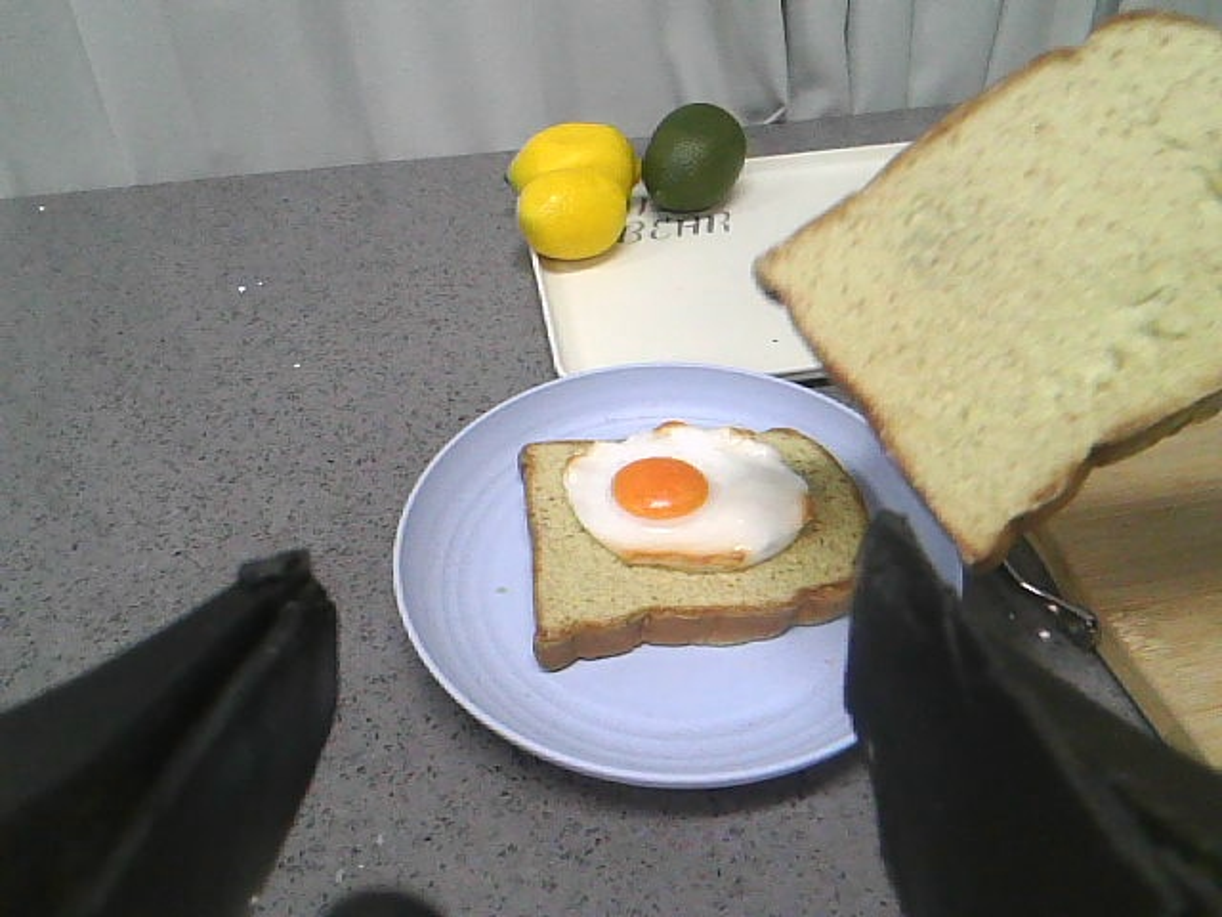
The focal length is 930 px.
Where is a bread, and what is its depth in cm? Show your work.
Pixel: (1012, 297)
Edges: (956, 112), (1187, 423)
Apparent span = √((1187 − 956)² + (423 − 112)²) = 387 px
Real span ≈ 10.9 cm
Depth = focal length × real span / apparent span = 930 × 10.9 / 387 = 26.2 cm
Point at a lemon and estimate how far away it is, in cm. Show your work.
Pixel: (569, 209)
Edges: (518, 213), (625, 213)
Apparent span = 625 − 518 = 107 px
Real span ≈ 6.8 cm
Depth = focal length × real span / apparent span = 930 × 6.8 / 107 = 59.1 cm
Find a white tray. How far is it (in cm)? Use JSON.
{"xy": [673, 295], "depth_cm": 57.6}
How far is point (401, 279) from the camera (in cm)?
60.5
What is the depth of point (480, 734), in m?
0.345
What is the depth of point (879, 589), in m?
0.104
